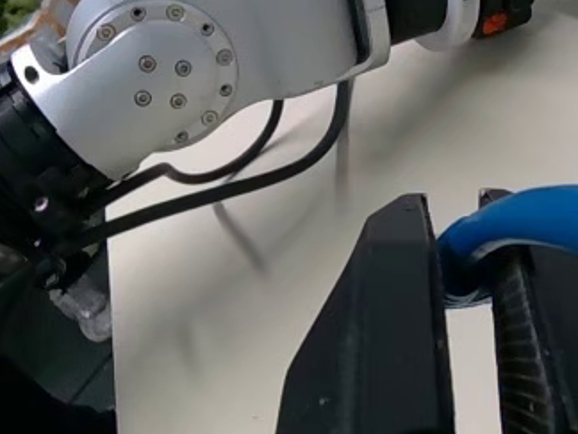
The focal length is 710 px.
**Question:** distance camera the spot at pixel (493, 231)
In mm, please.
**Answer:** That's 74 mm.

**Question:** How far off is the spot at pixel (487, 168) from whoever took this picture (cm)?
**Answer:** The camera is 26 cm from the spot at pixel (487, 168).

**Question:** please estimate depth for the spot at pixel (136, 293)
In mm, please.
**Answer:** I'd say 336 mm.

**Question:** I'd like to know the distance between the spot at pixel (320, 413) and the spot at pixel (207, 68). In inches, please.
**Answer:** Straight line: 8 in.

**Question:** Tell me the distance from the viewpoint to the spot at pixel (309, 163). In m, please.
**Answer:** I'd estimate 0.32 m.

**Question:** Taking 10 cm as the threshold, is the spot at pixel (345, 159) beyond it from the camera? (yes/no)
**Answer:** yes

